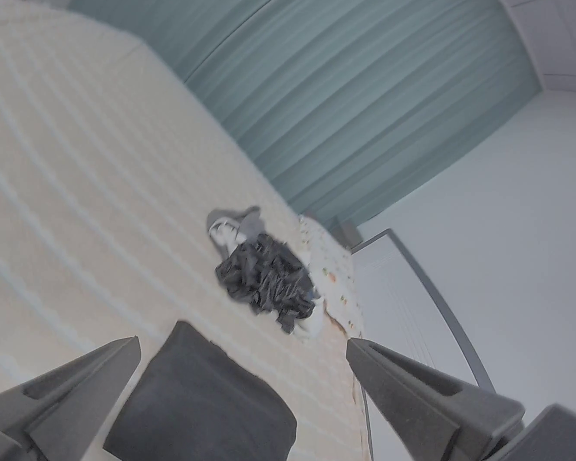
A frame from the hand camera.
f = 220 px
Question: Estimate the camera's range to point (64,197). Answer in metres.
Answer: Roughly 0.239 metres from the viewpoint.

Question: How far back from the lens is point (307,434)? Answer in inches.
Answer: About 16.4 inches.

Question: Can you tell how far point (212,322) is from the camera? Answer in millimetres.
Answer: It's roughly 391 millimetres from the lens.

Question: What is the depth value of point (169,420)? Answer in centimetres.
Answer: Its depth is about 20.1 centimetres.

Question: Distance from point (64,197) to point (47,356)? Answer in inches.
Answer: 9.4 inches

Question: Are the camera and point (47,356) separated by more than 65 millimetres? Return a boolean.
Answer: True

